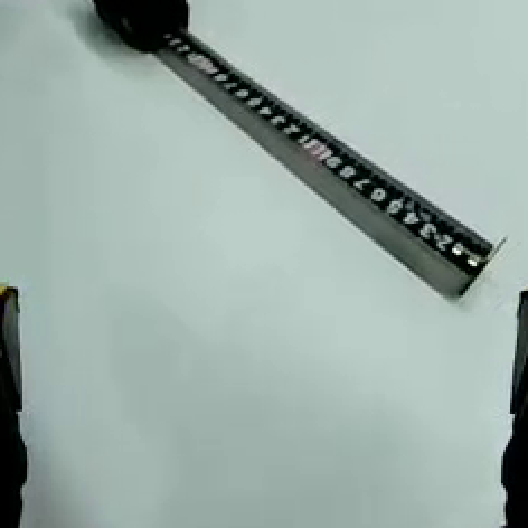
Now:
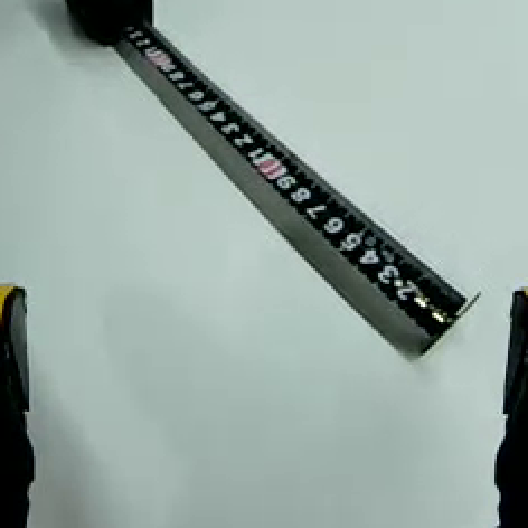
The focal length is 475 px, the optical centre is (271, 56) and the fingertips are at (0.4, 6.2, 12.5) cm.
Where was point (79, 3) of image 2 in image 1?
[118, 13]
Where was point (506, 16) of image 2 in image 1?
[500, 21]
